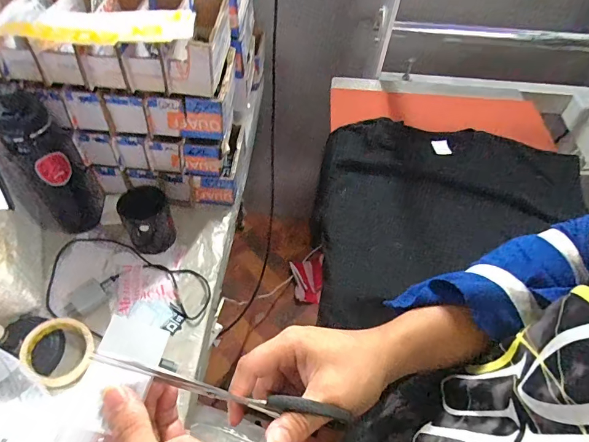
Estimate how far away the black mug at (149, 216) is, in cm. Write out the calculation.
Endpoints: (134, 187), (163, 252)
Actual span ≈ 12.4 cm
Apparent span = √((163 - 134)² + (252 - 187)²) = 71 px
Focal length ≈ 380 px
Depth = focal length × actual span / apparent span = 380 × 12.4 / 71 = 66.4 cm
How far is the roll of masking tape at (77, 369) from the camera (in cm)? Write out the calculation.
Endpoints: (18, 354), (94, 354)
Actual span ≈ 11.2 cm
Apparent span = 94 - 18 = 76 px
Depth = focal length × actual span / apparent span = 380 × 11.2 / 76 = 56.0 cm
